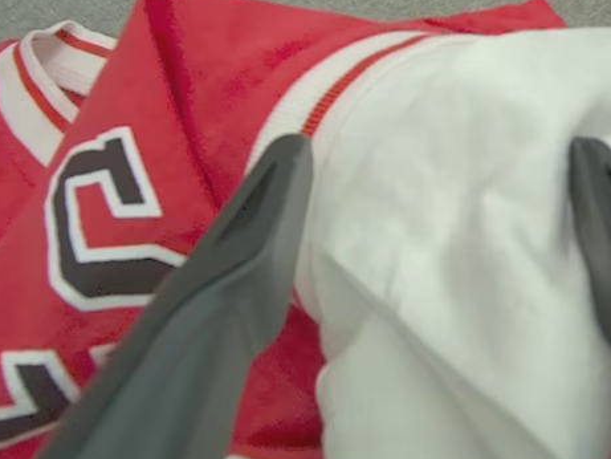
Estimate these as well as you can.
Question: What depth would a depth sensor at the camera report for pixel (495, 442)? Use millimeters. Tell me briefly.
Answer: About 89 millimeters from the camera.

Question: How far into the scene is pixel (117, 406), counting from the camera? Use millimeters. Tell me briefly.
Answer: The camera is 69 millimeters from pixel (117, 406).

Question: Which lies at the greater depth: pixel (37, 145) or pixel (198, 105)? Tell me briefly.
Answer: Pixel (37, 145) is further away.

Question: Camera distance of pixel (191, 431)? Use millimeters. Tell me briefly.
Answer: Approximately 72 millimeters.

Question: Any idea how far pixel (300, 395) is from pixel (510, 235)? Use millimeters. Tell me briefly.
Answer: Just about 51 millimeters.

